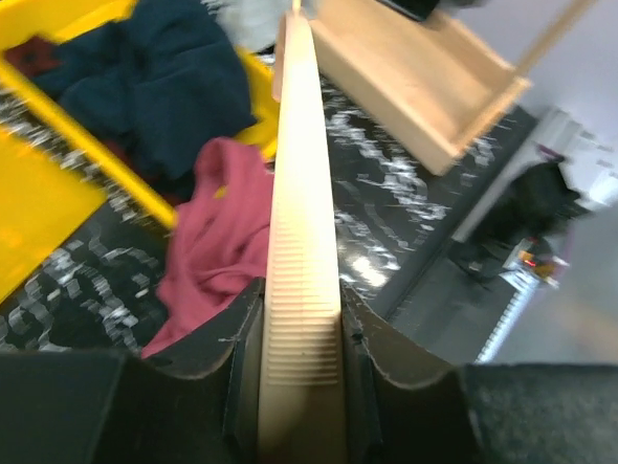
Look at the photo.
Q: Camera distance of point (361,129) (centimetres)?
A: 62.2 centimetres
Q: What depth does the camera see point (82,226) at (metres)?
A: 0.474 metres
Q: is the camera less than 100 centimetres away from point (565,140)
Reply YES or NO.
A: YES
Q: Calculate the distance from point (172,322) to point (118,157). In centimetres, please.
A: 19.9 centimetres
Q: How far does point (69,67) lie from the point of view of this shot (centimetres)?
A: 45.8 centimetres
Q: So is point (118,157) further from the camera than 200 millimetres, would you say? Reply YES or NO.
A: YES
